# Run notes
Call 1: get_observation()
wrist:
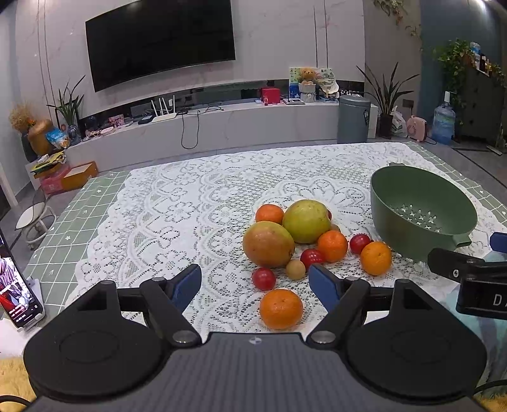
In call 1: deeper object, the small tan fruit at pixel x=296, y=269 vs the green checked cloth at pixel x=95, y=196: green checked cloth
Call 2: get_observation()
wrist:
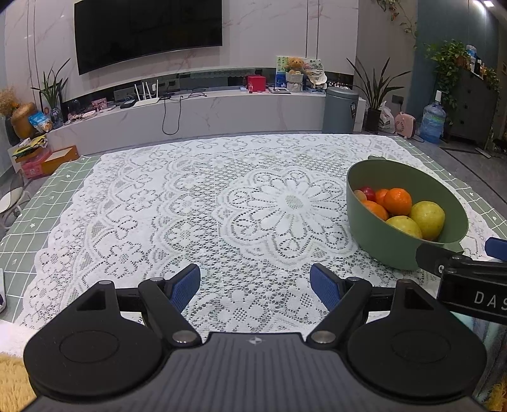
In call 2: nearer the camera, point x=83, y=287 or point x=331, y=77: point x=83, y=287
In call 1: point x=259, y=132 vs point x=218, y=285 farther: point x=259, y=132
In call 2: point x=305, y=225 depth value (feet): 1.1
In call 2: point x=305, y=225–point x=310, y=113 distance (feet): 5.4
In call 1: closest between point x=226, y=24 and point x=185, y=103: point x=226, y=24
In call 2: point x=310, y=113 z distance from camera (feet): 5.7
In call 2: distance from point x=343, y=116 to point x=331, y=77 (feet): 1.9
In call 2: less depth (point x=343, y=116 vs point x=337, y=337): point x=337, y=337
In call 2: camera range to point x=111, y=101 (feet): 5.4
